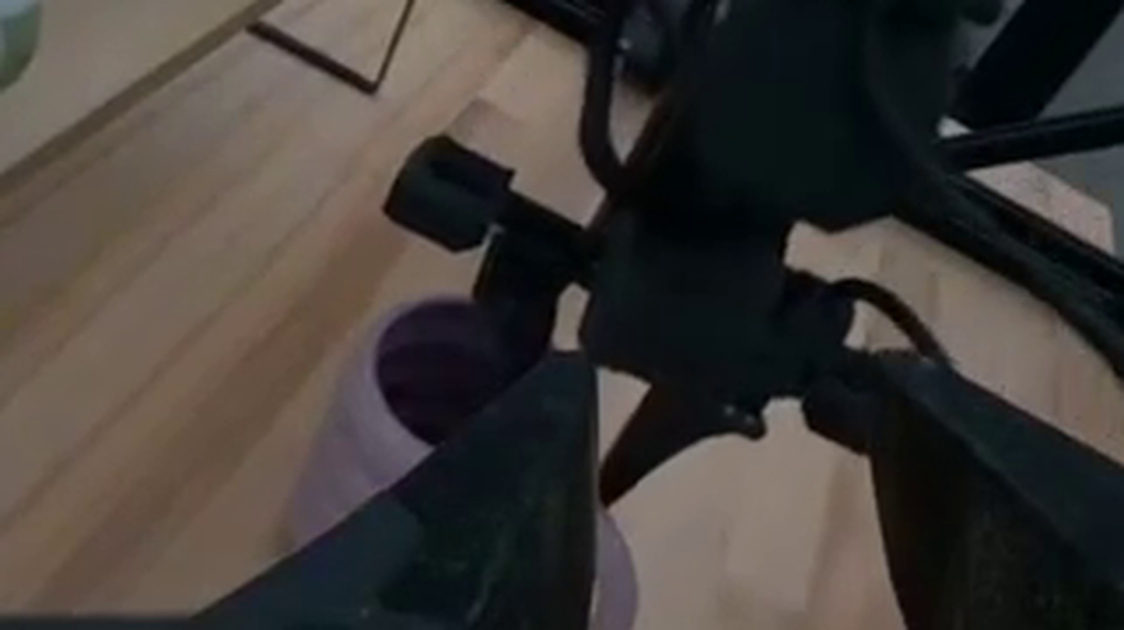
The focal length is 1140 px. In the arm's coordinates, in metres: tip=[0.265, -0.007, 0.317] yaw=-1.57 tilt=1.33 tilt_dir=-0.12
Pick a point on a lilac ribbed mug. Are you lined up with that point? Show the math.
Lilac ribbed mug: at (421, 379)
Going straight down, the gripper lands: below the picture
Gap right in the picture ≈ 0.008 m
Gap up in the picture ≈ 0.228 m
Picture right, in the arm's axes = (cos(yaw), sin(yaw)) = (cos(-1.57), sin(-1.57)) = (0.001, -1.000)
Picture up, in the arm's axes = (-sin(yaw), cos(yaw)) = (1.000, 0.001)
Move = gap right × picture right + gap up × picture up = 0.008 × (0.001, -1.000) + 0.228 × (1.000, 0.001) = (0.228, -0.008) m
Target = tip + move = (0.265, -0.007) + (0.228, -0.008) = (0.493, -0.015) m
Length of the move = √(0.228² + (-0.008)²) = 0.228 m
Lined up (within 0.02 m)? 0.228 ≥ 0.02, so no
